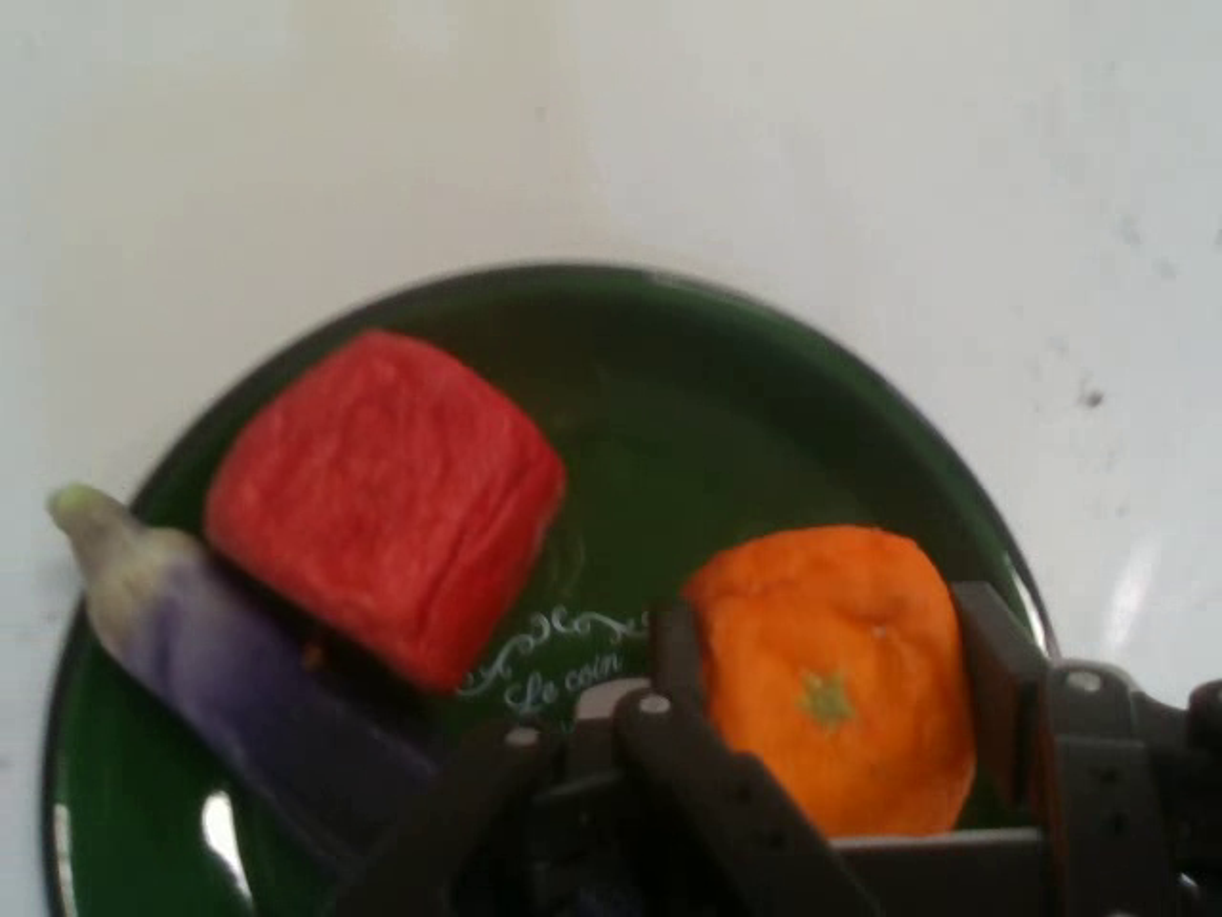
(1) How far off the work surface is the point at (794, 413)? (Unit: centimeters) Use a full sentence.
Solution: Measured up from the work surface, the point at (794, 413) is at 1.8 cm.
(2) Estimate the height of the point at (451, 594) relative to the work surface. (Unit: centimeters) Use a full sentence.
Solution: Measured up from the work surface, the point at (451, 594) is at 5.3 cm.
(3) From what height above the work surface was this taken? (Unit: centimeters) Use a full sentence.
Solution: The camera is 28.6 cm above the work surface.
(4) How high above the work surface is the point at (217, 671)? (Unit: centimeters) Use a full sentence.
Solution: The point at (217, 671) is 4.1 cm above the work surface.
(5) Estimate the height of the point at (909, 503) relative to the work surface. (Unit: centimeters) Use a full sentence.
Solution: The point at (909, 503) is 2.2 cm above the work surface.
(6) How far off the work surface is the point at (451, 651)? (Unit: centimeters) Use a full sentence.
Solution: The point at (451, 651) is 4.4 cm above the work surface.
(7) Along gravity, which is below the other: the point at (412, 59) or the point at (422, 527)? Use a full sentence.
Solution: The one that's lower is the point at (412, 59).
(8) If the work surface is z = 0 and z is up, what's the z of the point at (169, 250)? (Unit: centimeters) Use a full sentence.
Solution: Relative to the work surface, the height of the point at (169, 250) is 0.0 cm.
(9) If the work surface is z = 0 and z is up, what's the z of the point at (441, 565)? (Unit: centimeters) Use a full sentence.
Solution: Relative to the work surface, the height of the point at (441, 565) is 5.7 cm.
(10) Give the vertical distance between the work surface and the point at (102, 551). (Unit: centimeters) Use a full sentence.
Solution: Relative to the work surface, the height of the point at (102, 551) is 4.4 cm.
